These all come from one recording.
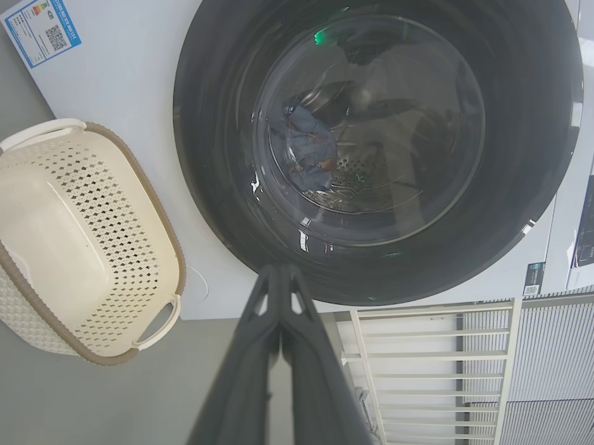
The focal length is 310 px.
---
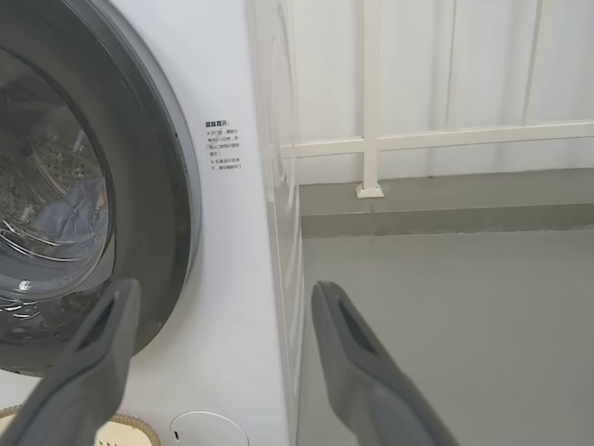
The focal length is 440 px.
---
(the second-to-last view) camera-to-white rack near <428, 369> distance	165.0 cm
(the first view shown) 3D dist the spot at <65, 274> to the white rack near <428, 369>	174.9 cm
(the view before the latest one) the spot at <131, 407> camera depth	50.5 cm
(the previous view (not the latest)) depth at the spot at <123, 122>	42.4 cm
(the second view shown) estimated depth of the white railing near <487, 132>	121.4 cm
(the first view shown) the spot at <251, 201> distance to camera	42.5 cm
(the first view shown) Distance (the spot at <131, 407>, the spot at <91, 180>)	38.0 cm
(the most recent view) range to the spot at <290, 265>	58.4 cm
